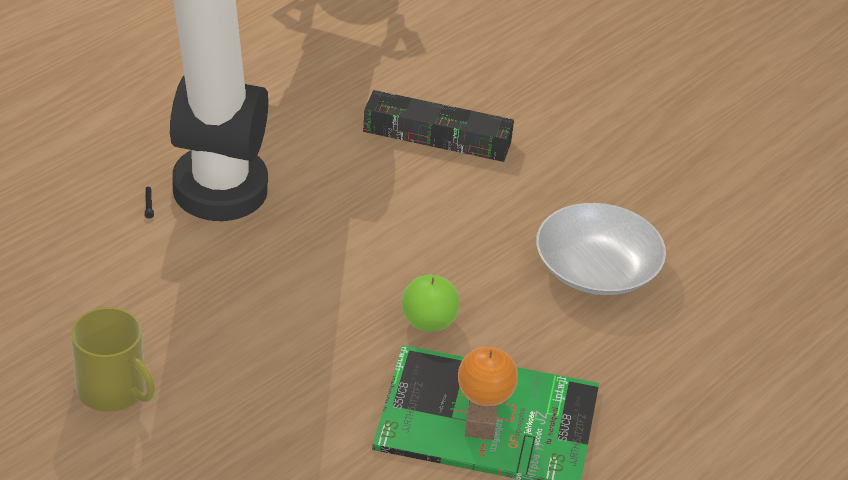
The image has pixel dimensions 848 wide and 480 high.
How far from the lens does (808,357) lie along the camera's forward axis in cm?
233.0

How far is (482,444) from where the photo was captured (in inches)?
85.62

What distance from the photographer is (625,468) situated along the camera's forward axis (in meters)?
2.175

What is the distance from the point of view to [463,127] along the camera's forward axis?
255.6 cm

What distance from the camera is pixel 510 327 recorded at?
2.334 meters

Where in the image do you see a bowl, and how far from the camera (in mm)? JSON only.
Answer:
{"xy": [600, 248], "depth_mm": 2448}

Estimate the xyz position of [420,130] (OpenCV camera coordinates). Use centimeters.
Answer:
(-0.5, -15.1, 257.1)

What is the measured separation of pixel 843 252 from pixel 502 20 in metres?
0.653

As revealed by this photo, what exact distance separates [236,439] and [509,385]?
0.323 m

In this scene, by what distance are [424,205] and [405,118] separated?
14.2 centimetres

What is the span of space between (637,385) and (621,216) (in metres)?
0.277

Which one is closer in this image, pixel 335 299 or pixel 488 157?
pixel 335 299

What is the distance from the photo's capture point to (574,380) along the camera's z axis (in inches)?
89.00

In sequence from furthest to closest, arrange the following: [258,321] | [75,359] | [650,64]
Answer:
[650,64] → [258,321] → [75,359]

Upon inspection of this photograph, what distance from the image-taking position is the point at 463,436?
85.91 inches

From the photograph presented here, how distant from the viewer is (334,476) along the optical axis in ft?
7.010

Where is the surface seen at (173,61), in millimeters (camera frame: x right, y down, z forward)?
(-360, -257, 2689)

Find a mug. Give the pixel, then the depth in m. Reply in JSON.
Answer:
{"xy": [114, 371], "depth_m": 2.143}

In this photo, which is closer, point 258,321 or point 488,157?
point 258,321
